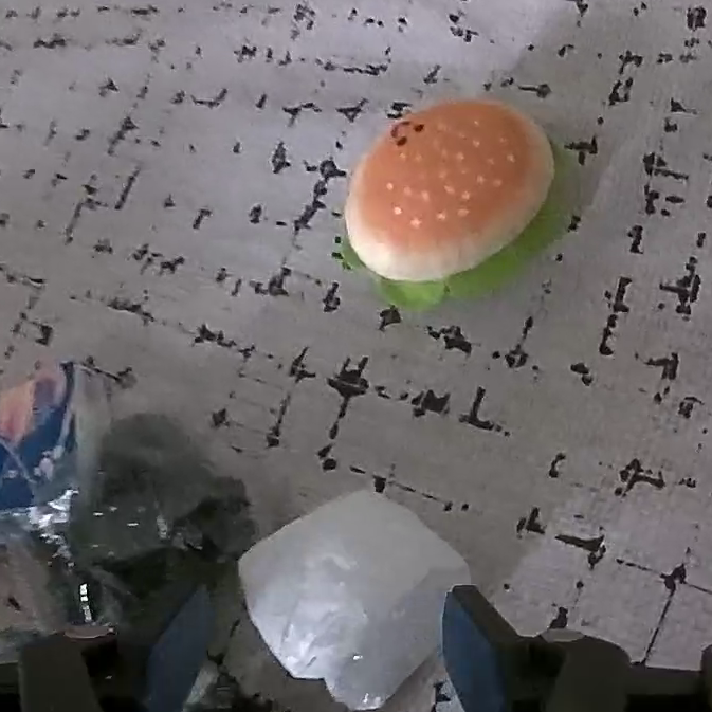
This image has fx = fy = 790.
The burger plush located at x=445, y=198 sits 19.0 cm from the camera.
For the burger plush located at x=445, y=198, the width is 5.6 cm.
